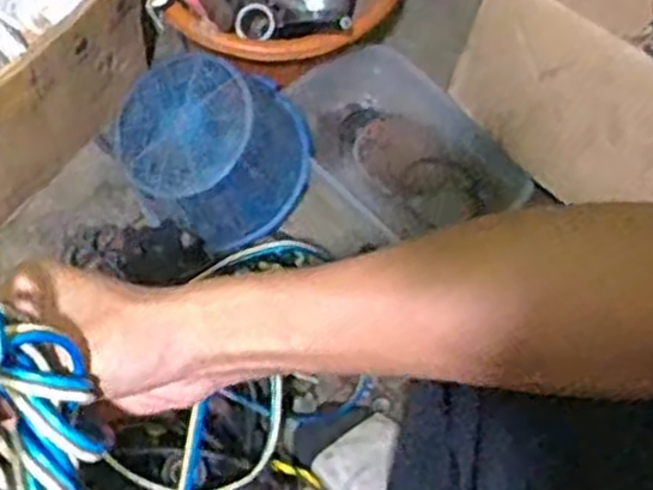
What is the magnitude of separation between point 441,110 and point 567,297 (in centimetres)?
64.7

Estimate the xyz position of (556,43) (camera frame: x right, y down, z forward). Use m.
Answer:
(0.202, -0.180, 0.859)

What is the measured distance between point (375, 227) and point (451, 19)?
336mm

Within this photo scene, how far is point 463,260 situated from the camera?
39.1cm

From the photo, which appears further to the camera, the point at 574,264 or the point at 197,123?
the point at 197,123

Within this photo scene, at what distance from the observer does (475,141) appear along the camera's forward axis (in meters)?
1.012

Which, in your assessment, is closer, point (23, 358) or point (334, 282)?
point (23, 358)

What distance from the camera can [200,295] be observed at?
406mm

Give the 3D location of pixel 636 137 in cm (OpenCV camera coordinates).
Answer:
(26.9, -9.5, 85.8)

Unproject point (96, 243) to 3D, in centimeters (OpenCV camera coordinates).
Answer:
(-23.2, -0.1, 92.3)

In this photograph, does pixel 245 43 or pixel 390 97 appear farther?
pixel 390 97

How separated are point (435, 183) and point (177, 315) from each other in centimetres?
64.5

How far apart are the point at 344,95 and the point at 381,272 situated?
64.8cm

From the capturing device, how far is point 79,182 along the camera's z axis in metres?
0.994

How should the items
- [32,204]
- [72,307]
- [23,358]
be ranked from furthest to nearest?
1. [32,204]
2. [72,307]
3. [23,358]

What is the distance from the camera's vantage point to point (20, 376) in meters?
0.357

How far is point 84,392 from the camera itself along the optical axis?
1.215 feet

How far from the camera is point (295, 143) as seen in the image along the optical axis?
36.31 inches

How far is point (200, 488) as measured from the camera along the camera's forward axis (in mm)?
741

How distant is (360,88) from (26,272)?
659 millimetres

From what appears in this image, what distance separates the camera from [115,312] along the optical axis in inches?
15.45

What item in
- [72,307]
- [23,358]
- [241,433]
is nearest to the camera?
[23,358]
